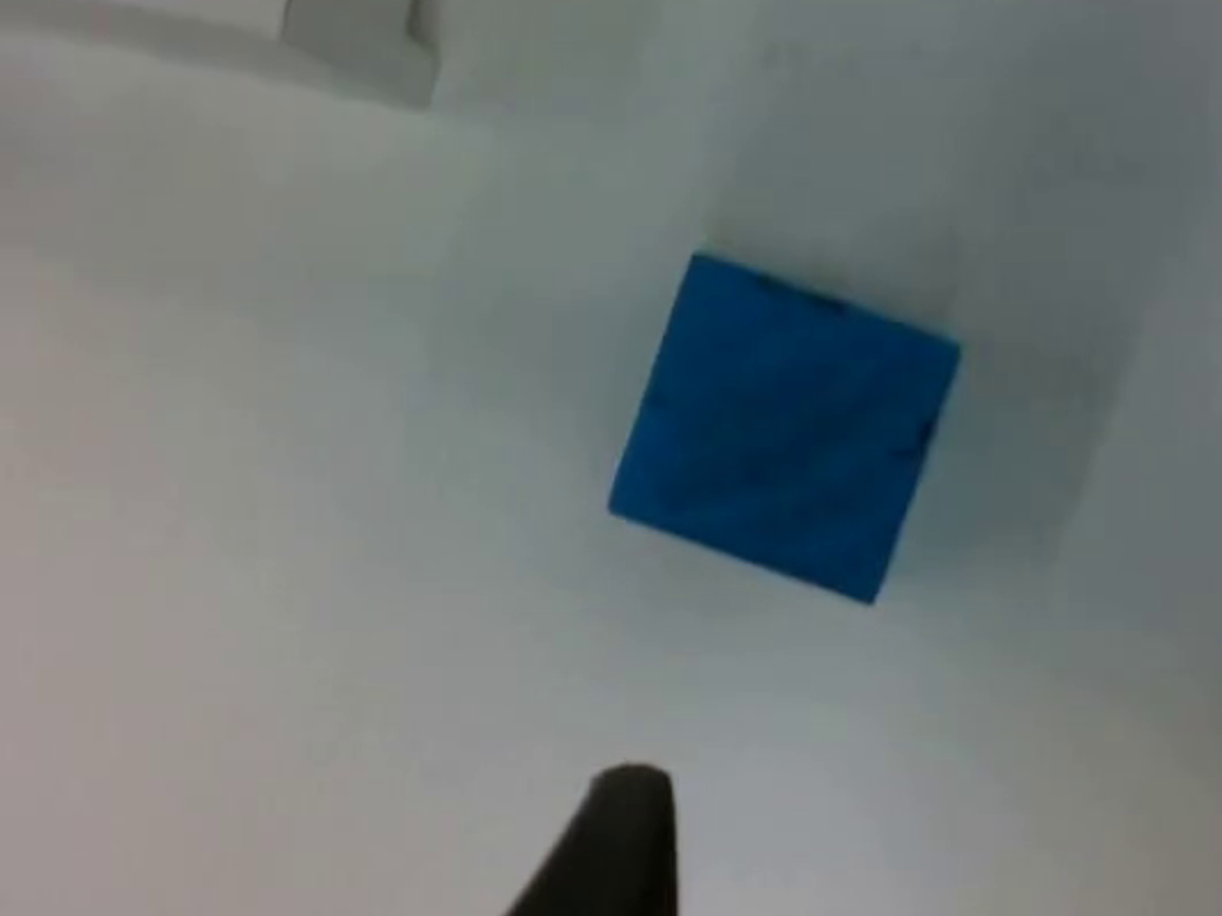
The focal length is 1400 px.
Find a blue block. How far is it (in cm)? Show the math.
Pixel: (790, 410)
Opposite edges: (650, 381), (919, 476)
Apparent size = √((919 − 650)² + (476 − 381)²) = 285 px
Real size ≈ 4.8 cm
Depth = focal length × real size / apparent size = 1400 × 4.8 / 285 = 23.6 cm
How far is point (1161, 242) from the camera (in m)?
0.28
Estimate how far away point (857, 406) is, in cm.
23.7
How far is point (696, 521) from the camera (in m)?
0.24
